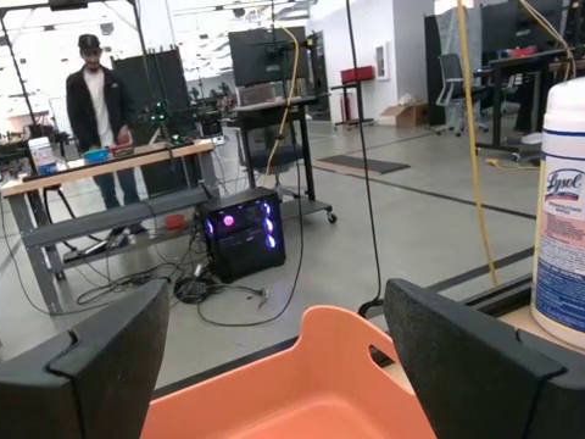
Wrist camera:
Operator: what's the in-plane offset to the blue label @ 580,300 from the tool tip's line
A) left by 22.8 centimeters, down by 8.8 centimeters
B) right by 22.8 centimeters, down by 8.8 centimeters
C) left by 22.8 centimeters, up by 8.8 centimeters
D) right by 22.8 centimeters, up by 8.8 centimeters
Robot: B
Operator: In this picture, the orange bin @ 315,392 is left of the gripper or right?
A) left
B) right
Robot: B
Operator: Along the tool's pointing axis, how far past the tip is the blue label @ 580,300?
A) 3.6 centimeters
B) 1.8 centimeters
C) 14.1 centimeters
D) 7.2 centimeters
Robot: C
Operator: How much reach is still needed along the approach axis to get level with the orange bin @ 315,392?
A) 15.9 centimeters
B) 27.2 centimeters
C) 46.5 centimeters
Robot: A
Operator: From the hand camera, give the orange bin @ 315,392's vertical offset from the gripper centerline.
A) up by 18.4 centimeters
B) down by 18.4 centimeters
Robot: B
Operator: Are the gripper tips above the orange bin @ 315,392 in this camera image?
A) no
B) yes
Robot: B
